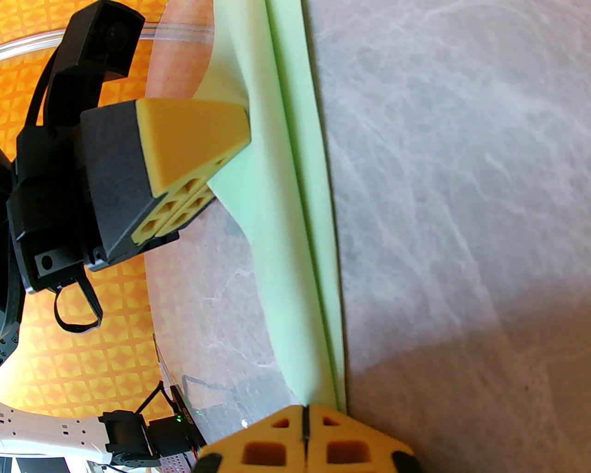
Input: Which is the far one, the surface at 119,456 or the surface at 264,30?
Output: The surface at 119,456
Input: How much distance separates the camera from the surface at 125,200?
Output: 8.3 centimeters
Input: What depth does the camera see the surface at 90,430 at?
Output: 29.2 centimeters
